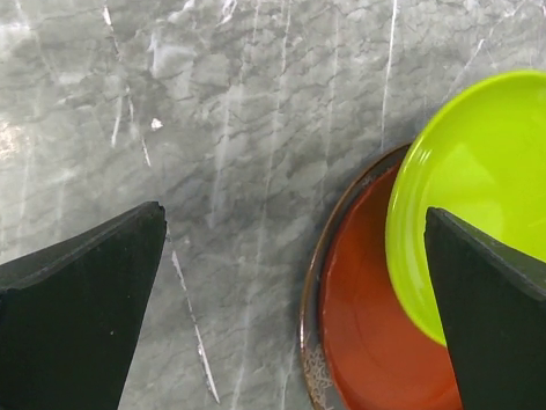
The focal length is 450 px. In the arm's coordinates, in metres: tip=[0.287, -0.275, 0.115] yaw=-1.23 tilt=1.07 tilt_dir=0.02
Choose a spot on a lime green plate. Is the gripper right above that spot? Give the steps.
Lime green plate: at (510, 155)
Going straight down, the gripper lands at: (206, 211)
Error right in the picture ~ 0.149 m
Error up in the picture ~ 0.032 m
Picture right, in the arm's axes = (cos(yaw), sin(yaw)) = (cos(-1.23), sin(-1.23)) = (0.334, -0.942)
Picture up, in the arm's axes = (-sin(yaw), cos(yaw)) = (0.942, 0.334)
Move = error right * picture right + error up * picture up = 0.149 * (0.334, -0.942) + 0.032 * (0.942, 0.334) = (0.080, -0.130) m
New position = tip + move = (0.287, -0.275) + (0.080, -0.130) = (0.367, -0.405) m
Length of the move = sqrt(0.080**2 + (-0.130)**2) = 0.153 m
Lined up (within 0.02 m)? 0.153 >= 0.02, so no
